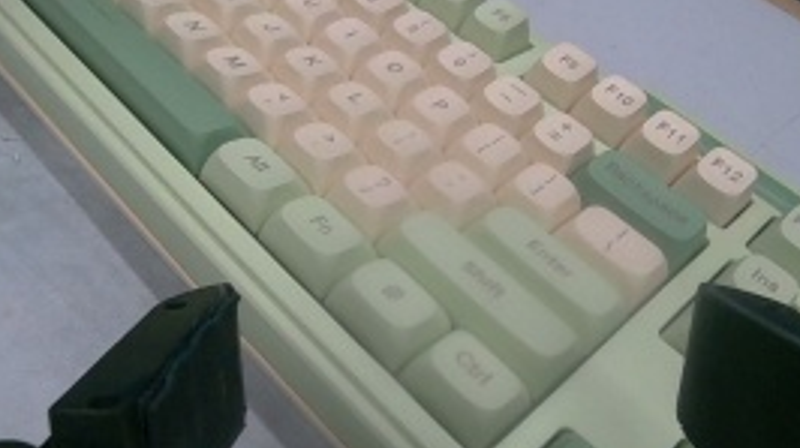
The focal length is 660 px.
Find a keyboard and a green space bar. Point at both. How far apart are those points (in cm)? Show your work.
Keyboard: at (461, 208), depth: about 15.7 cm
Green space bar: at (175, 103), depth: about 16.0 cm
Gap in the image plane: about 7.5 cm
Depth gap = 16.0 - 15.7 = 0.3 cm
Total distance = sqrt(gap in the image plane^2 + depth gap^2) = sqrt(7.5^2 + 0.3^2) = 7.5 cm
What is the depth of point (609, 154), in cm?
17.6
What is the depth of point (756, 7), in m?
0.363
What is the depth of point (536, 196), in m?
0.165
